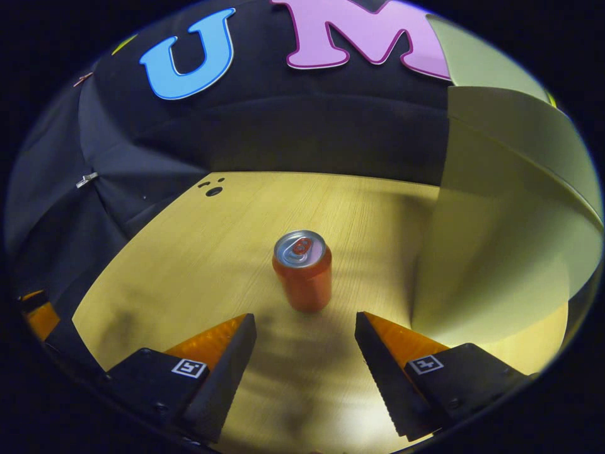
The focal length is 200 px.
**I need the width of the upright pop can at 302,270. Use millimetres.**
About 55mm.

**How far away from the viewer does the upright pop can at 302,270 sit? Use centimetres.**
About 18.3cm.

